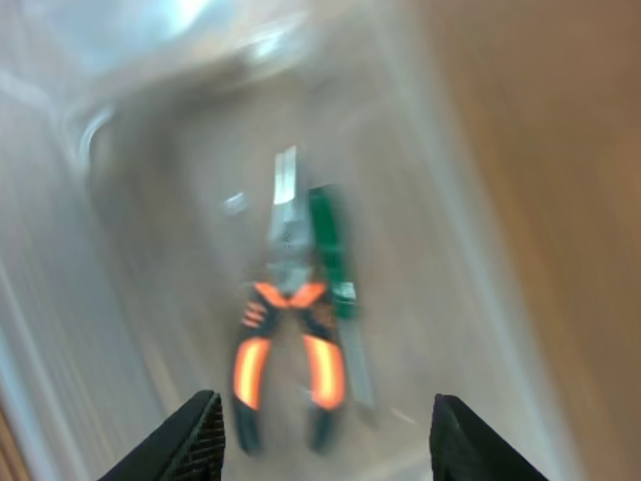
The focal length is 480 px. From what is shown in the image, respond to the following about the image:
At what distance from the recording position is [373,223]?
0.285 meters

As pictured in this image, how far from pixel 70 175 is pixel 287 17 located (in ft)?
0.512

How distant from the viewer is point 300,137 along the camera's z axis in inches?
11.13

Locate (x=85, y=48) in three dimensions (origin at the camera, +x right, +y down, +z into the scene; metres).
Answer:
(-0.136, -0.111, 0.277)

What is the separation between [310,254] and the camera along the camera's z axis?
0.282 metres

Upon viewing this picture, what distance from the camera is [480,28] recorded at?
289 millimetres

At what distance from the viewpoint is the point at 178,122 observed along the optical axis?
0.279 meters

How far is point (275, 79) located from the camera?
0.927 ft

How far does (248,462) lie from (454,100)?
0.247 meters

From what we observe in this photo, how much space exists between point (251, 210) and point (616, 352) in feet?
0.783

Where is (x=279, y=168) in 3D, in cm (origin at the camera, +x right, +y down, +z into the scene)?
(-2.4, -4.2, 28.2)

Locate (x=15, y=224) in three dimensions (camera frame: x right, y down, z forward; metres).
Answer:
(-0.174, -0.009, 0.275)

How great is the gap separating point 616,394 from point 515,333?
7.5 centimetres

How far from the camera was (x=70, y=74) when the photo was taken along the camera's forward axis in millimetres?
277

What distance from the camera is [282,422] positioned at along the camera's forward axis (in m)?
0.282

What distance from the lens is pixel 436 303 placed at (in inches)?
11.28

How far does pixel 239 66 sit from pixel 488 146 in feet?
0.511

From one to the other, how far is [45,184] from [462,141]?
244mm
